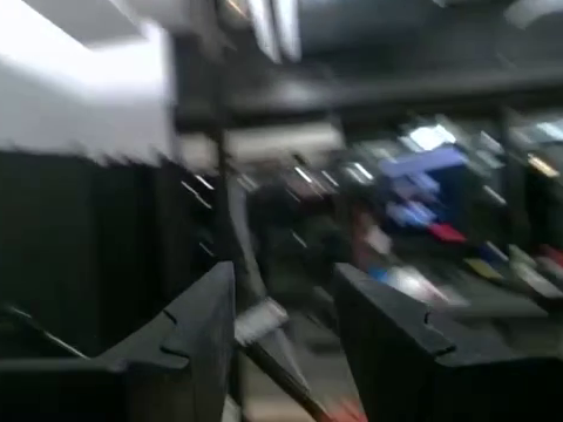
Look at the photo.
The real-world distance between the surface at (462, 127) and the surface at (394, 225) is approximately two hundred thirty centimetres.
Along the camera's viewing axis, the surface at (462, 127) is three hundred forty-four centimetres out.
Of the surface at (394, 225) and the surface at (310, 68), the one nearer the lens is the surface at (394, 225).
